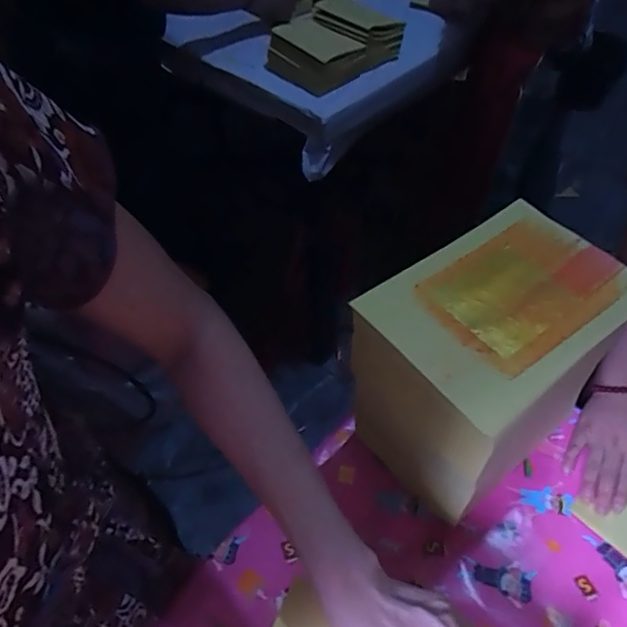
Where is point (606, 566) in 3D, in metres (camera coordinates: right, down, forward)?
(0.312, 0.270, 0.591)

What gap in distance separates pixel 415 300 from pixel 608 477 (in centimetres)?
34.2

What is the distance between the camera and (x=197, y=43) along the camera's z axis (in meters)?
1.176

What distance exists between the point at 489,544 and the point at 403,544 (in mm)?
93

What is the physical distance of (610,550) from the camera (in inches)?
23.67

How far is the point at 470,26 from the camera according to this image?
3.885 ft

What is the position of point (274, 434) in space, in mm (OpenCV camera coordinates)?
(-28, 88, 404)

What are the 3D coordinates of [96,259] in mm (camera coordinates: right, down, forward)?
(-122, -30, 312)

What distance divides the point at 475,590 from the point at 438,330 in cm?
29.9

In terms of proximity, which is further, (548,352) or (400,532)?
(400,532)

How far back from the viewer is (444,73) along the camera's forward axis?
1.324 m

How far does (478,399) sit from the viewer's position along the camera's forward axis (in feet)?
1.399

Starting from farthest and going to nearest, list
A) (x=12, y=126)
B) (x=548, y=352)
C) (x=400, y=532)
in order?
(x=400, y=532), (x=548, y=352), (x=12, y=126)

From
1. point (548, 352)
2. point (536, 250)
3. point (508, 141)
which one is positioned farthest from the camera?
point (508, 141)

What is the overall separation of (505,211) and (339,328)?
1.091 metres

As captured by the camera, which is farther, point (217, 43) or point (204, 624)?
point (217, 43)

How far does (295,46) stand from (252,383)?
869 mm

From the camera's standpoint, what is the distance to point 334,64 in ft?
3.439

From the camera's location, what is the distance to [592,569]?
59.0cm

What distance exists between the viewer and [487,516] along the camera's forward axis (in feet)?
2.064

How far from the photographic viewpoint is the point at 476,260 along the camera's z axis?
53.0cm

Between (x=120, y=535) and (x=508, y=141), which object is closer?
(x=120, y=535)

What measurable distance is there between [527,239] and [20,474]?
1.532ft
